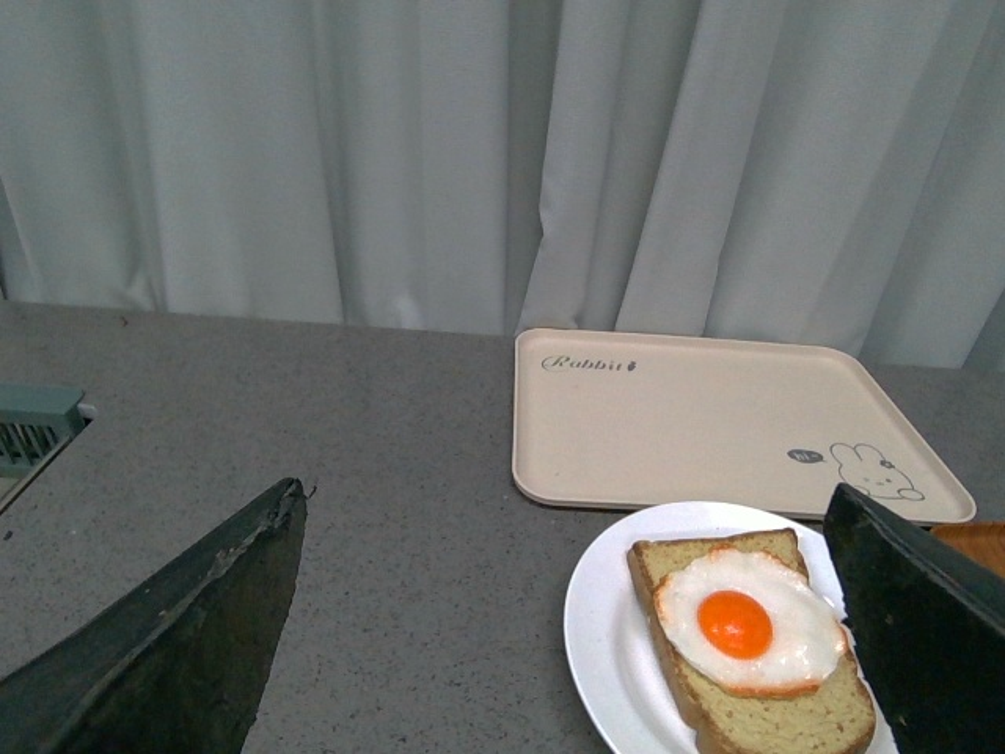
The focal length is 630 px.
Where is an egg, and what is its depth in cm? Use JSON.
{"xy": [746, 627], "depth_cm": 35.1}
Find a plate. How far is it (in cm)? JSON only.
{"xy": [605, 630], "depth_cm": 37.3}
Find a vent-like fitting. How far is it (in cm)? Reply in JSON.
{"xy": [32, 429], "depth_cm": 53.3}
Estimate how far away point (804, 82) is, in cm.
55.4
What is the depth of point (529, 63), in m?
0.560
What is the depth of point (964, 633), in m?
0.071
